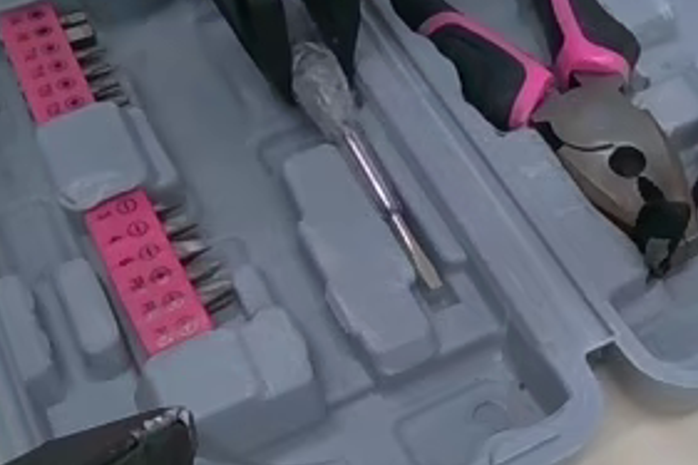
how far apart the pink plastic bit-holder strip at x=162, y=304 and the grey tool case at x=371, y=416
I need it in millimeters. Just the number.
54

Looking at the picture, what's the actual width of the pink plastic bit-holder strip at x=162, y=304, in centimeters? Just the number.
1.6

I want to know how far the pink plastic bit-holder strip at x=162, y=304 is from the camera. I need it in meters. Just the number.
0.223

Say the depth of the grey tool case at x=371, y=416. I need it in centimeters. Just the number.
21.5

